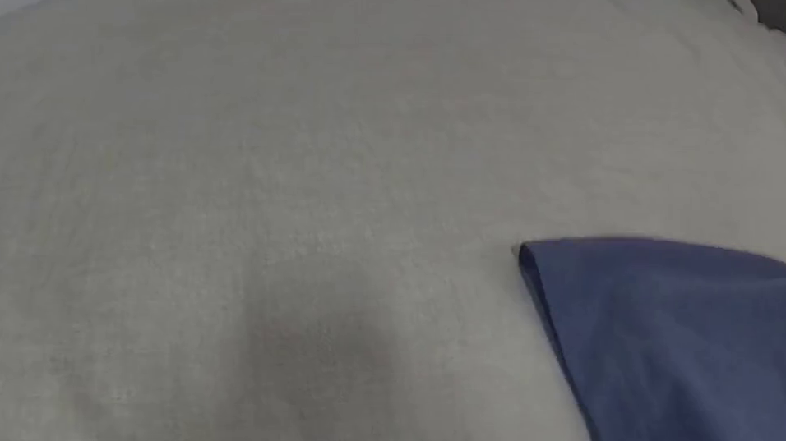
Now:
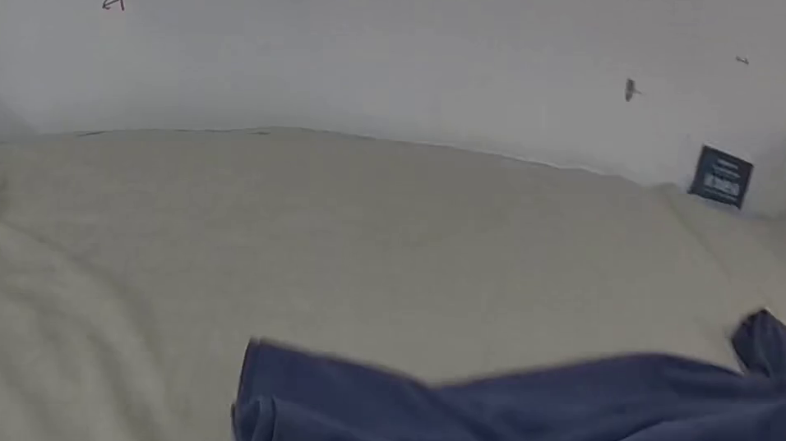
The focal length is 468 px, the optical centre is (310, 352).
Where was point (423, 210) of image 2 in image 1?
out of view
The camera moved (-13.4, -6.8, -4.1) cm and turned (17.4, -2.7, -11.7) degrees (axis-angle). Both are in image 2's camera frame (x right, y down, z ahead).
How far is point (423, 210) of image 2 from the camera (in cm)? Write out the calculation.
In image 1: out of view, so can't triangulate
Depth ≈ 49.1 cm
